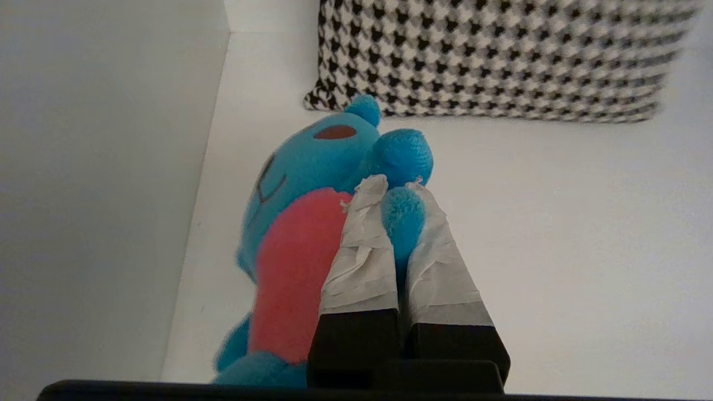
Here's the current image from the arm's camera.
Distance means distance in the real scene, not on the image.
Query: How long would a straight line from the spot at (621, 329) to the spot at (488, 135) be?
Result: 9.1 inches
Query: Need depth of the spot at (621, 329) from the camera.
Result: 11.6 inches
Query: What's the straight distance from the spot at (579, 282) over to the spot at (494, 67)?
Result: 8.9 inches
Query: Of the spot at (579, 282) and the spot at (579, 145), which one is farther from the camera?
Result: The spot at (579, 145)
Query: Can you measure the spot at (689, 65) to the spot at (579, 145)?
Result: 12.8 inches
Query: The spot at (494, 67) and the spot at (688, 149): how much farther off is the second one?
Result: 2.3 inches
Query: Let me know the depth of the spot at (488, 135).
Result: 16.5 inches
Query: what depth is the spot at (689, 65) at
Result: 22.0 inches
